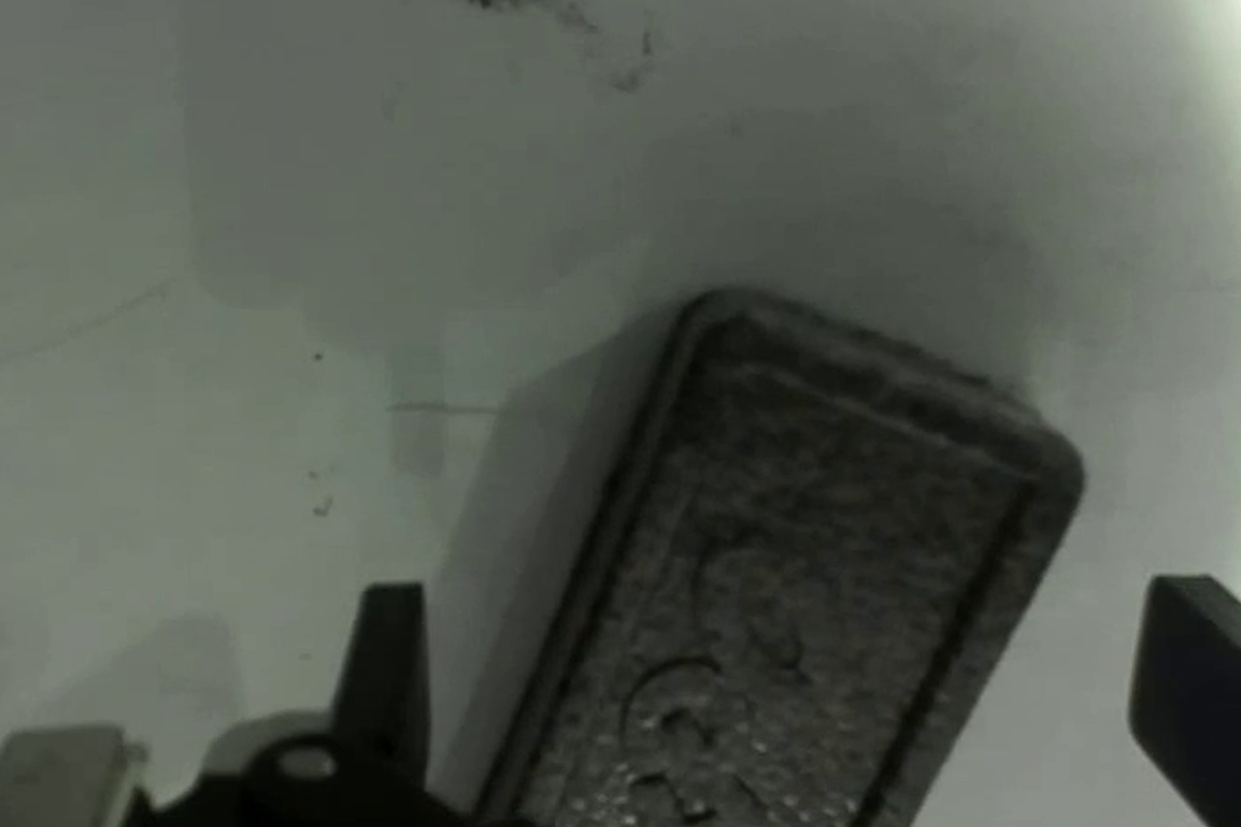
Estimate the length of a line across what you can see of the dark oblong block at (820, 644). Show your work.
Real span ≈ 5.8 cm
Edges: (589, 529), (968, 718)
Apparent span = sqrt((968 - 589)^2 + (718 - 529)^2) = 424 px
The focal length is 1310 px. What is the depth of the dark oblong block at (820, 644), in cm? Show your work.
Distance from the camera = focal length * real span / apparent span = 1310 * 5.8 / 424 = 17.9 cm
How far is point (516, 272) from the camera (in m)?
0.189
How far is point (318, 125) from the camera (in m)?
0.189
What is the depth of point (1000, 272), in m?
0.181
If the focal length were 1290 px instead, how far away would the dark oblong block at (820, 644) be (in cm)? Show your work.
Distance from the camera = focal length * real span / apparent span = 1290 * 5.8 / 424 = 17.6 cm
